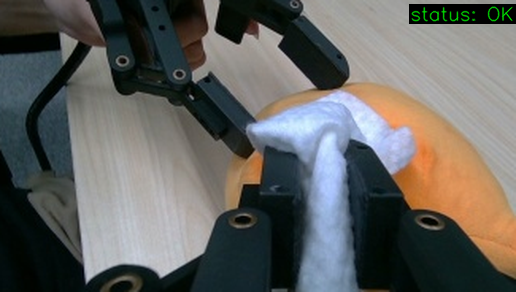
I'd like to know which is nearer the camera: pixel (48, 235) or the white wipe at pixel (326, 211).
white wipe at pixel (326, 211)

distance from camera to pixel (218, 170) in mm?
256

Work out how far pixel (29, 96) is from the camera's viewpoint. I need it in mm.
1333

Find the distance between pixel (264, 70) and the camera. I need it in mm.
332

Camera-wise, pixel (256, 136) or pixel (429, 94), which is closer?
pixel (256, 136)

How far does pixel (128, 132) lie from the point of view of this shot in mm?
284

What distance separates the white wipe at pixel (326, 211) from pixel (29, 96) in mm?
1534

